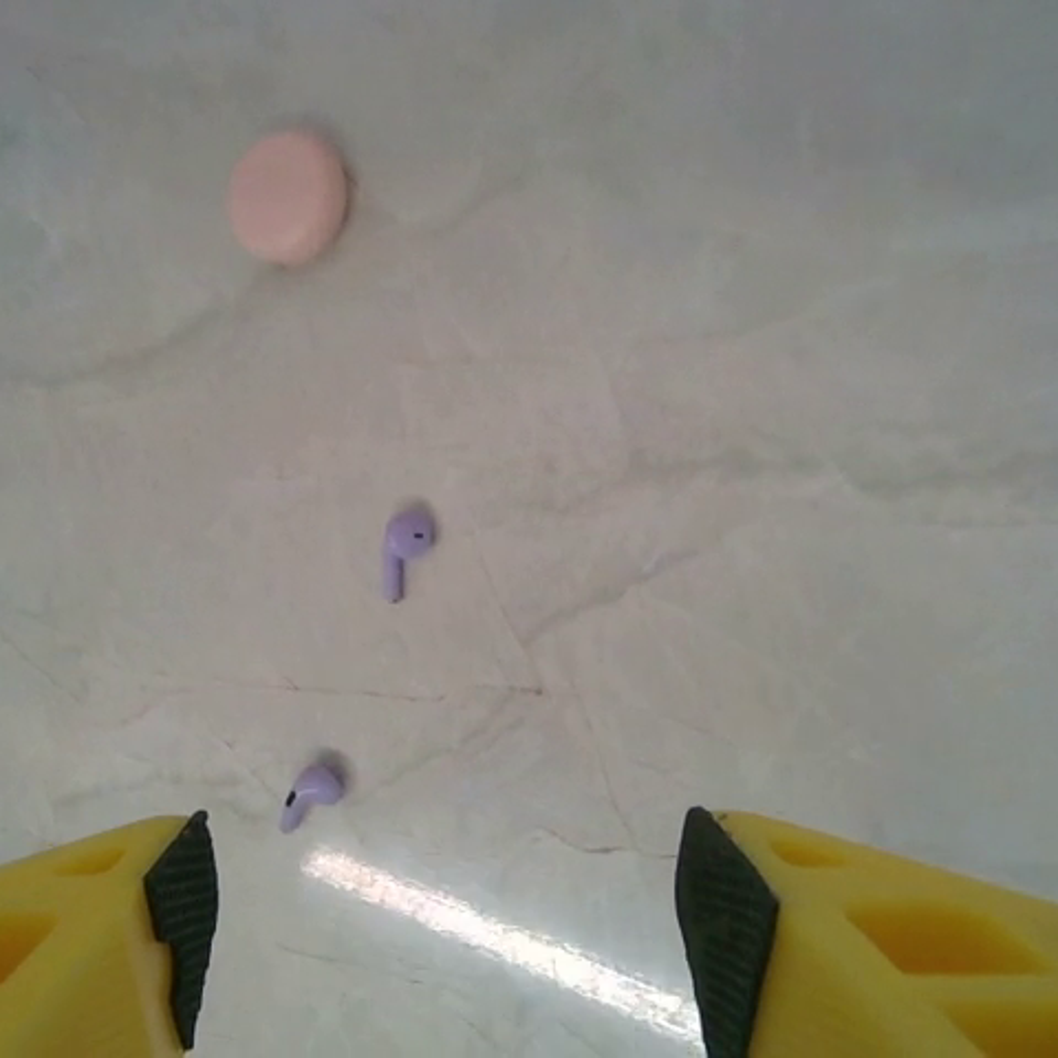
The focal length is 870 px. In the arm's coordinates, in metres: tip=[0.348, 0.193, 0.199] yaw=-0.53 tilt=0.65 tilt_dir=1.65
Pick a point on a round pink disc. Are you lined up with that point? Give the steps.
Round pink disc: at (287, 195)
Where the gripper would land if lowered vertically: (691, 680)
Offset right in the picture ≈ -0.135 m
Offset up in the picture ≈ 0.173 m
Picture right, in the arm's axes = (cos(yaw), sin(yaw)) = (cos(-0.53), sin(-0.53)) = (0.863, -0.506)
Picture up, in the arm's axes = (-sin(yaw), cos(yaw)) = (0.506, 0.863)
Move = offset right × picture right + offset up × picture up = -0.135 × (0.863, -0.506) + 0.173 × (0.506, 0.863) = (-0.029, 0.218) m
Target = tip + move = (0.348, 0.193) + (-0.029, 0.218) = (0.319, 0.411) m
Length of the move = √((-0.029)² + 0.218²) = 0.220 m
Lined up (within 0.02 m)? 0.220 ≥ 0.02, so no
